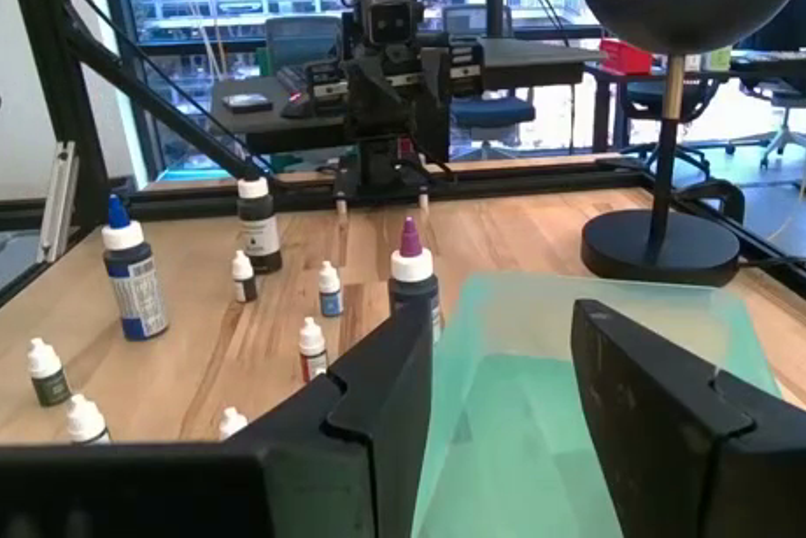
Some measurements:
Moving the purple-tipped bottle at <412, 284> over to the small white bottle at <88, 431> requires a horizontal shift in the frame to the left.
The vertical direction in the picture that takes the purple-tipped bottle at <412, 284> to the small white bottle at <88, 431> is down.
